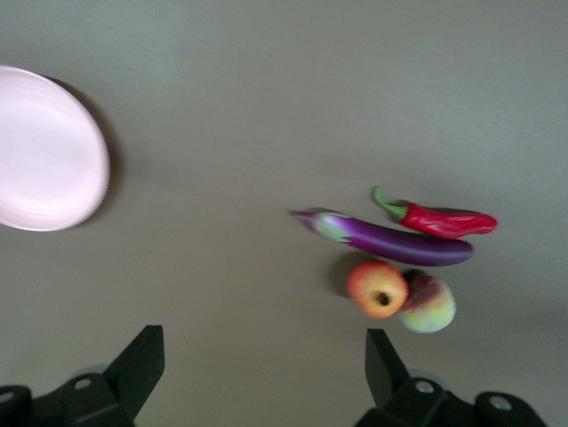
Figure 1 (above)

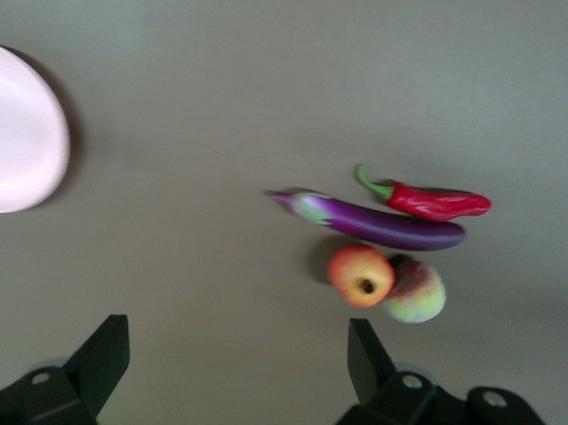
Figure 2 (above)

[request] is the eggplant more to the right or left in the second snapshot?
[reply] Right.
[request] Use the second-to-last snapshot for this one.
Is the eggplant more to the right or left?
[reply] Right.
